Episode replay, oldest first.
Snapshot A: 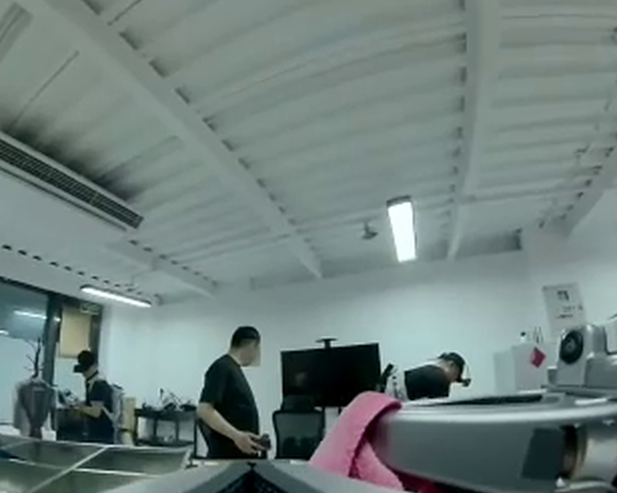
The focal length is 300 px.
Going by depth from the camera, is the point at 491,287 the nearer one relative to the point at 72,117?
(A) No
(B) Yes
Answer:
(A)
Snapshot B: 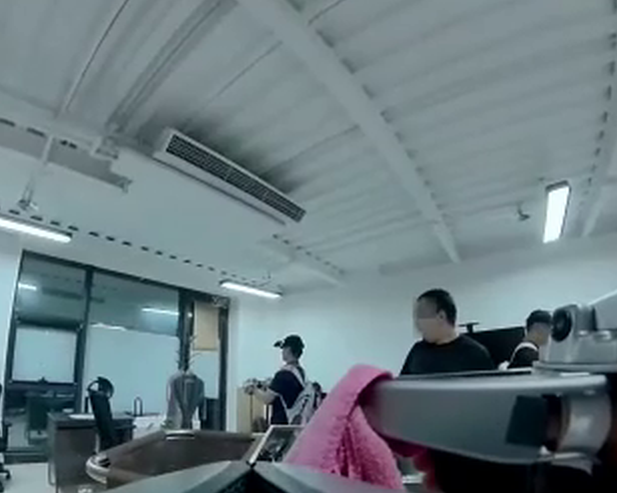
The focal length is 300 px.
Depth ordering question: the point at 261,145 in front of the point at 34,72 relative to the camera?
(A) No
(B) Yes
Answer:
(A)
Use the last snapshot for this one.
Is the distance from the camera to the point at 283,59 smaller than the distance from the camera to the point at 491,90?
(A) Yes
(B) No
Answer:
(A)
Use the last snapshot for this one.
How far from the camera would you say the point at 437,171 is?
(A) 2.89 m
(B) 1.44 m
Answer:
(A)
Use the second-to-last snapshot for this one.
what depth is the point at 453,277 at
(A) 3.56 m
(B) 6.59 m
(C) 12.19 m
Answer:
(A)
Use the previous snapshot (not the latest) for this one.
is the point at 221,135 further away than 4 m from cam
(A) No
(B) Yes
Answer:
(A)
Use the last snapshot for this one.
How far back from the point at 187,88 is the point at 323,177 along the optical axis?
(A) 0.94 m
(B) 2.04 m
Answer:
(A)
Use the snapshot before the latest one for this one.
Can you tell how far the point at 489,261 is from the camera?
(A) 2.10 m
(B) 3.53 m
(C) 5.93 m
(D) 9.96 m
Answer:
(B)
